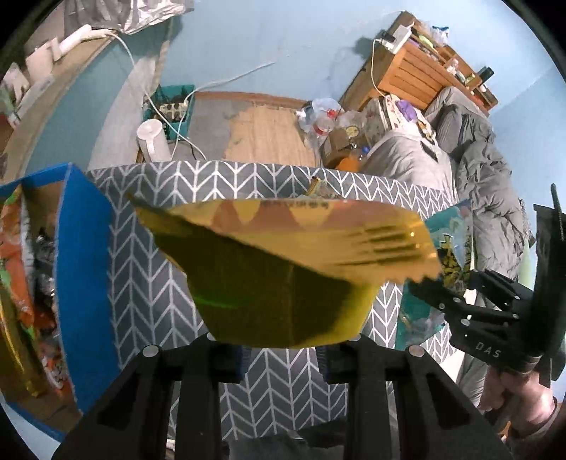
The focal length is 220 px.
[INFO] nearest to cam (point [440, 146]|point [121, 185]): Point [121, 185]
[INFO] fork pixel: No fork in view
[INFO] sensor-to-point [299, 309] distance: 2.0 inches
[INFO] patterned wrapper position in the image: [318, 186]
